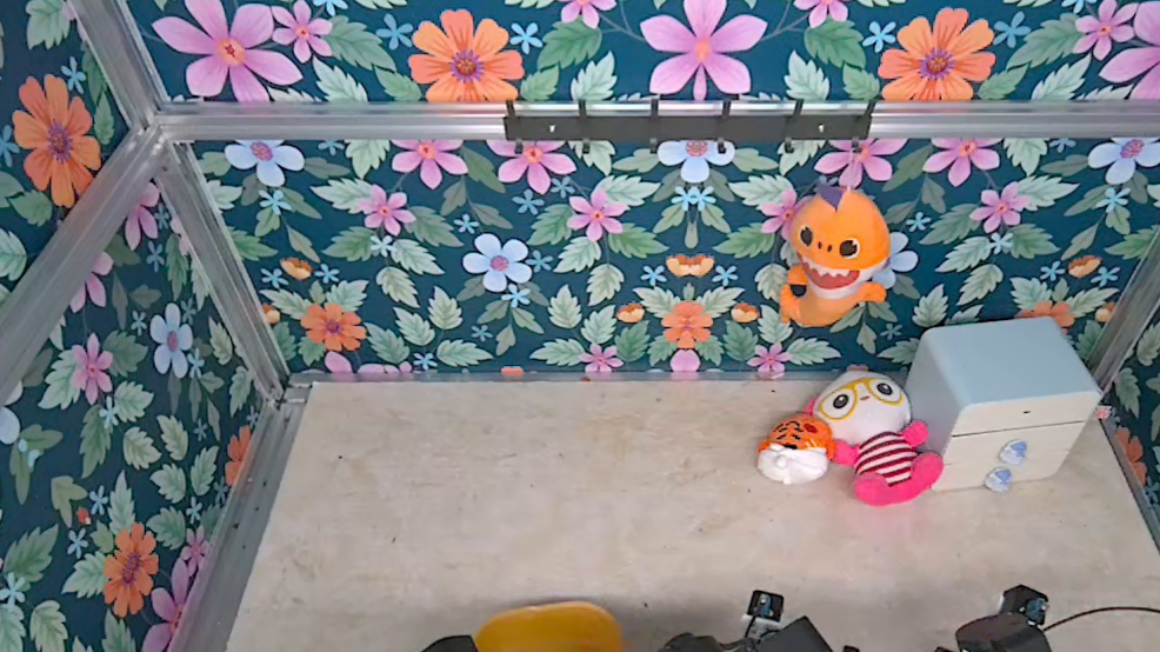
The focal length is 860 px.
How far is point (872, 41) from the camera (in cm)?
90.2
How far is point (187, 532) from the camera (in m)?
1.064
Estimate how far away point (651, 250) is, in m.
1.106
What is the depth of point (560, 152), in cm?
100.3
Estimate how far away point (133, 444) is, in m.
0.963
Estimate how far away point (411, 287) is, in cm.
114.9
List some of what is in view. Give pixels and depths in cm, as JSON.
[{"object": "orange dinosaur plush toy", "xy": [840, 239], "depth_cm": 98.3}, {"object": "small tiger plush toy", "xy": [798, 447], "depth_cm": 107.3}, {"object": "white pink striped plush doll", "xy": [864, 417], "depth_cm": 109.3}, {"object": "white mini drawer cabinet", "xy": [1006, 403], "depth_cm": 101.5}]
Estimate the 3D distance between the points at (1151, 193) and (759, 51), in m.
0.523
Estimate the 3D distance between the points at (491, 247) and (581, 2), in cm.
32.8
